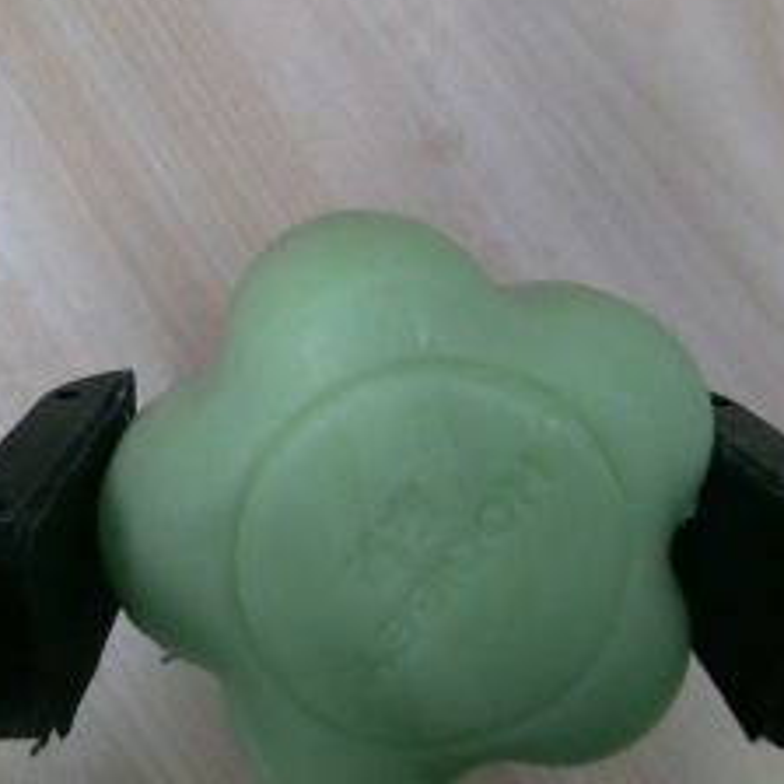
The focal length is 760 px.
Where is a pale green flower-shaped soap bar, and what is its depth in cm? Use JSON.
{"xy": [400, 498], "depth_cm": 6.8}
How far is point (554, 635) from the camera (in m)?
0.071
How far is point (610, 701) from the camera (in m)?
0.075
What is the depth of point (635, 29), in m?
0.144
